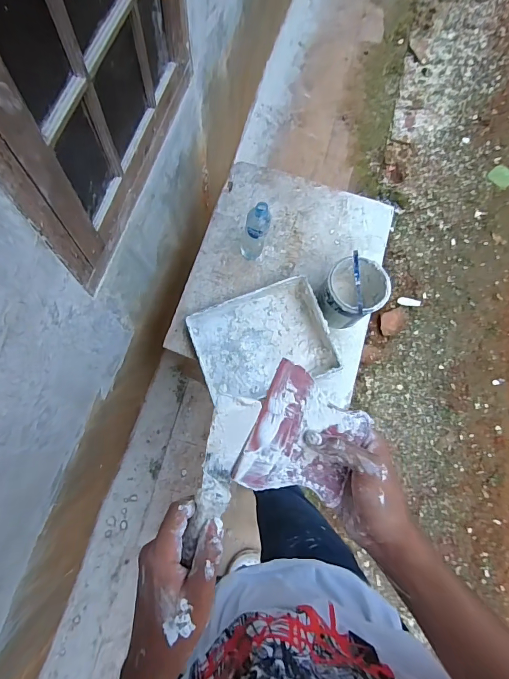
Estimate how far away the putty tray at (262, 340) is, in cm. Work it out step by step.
Edge pixels: (200, 366), (325, 320)
True size ≈ 36.5 cm
Size in pixels = √((325 − 200)² + (366 − 320)²) = 133 px
Focal length ≈ 370 px
Distance = focal length × true size / size in pixels = 370 × 36.5 / 133 = 101.5 cm
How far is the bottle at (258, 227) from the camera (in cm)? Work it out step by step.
Edge pixels: (262, 201), (249, 260)
True size ≈ 16.5 cm
Size in pixels = √((262 − 249)² + (260 − 201)²) = 60 px
Distance = focal length × true size / size in pixels = 370 × 16.5 / 60 = 101.8 cm
